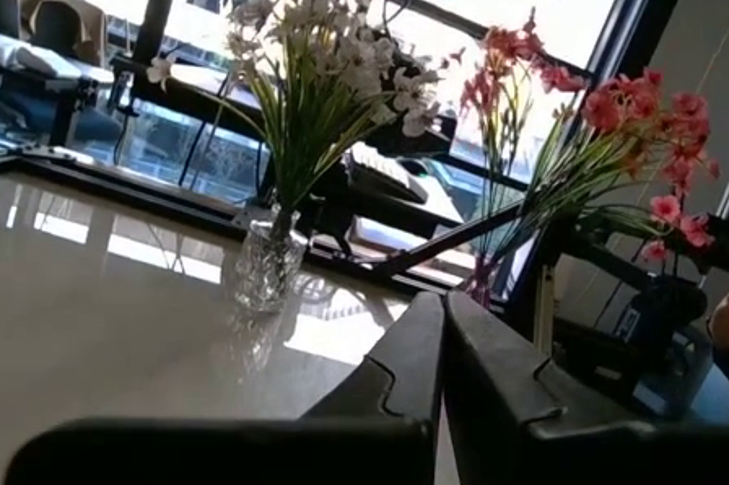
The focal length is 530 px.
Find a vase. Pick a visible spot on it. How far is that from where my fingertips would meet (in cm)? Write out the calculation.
Where the fingertips would meet: pixel (444, 313), depth ≈ 11.0 cm
Vase: pixel (269, 262), depth ≈ 56.0 cm
Forward = object depth − fingertip depth = 56.0 − 11.0 = 45.0 cm
Right of the fingertips ≈ -14.4 cm
Down from the fingertips ≈ 2.5 cm
Total distance = √(forward² + right² + down²) = √(45.0² + (-14.4)² + 2.5²) = 47.3 cm
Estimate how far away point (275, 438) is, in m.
0.034
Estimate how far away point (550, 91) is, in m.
0.660
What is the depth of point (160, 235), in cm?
65.6
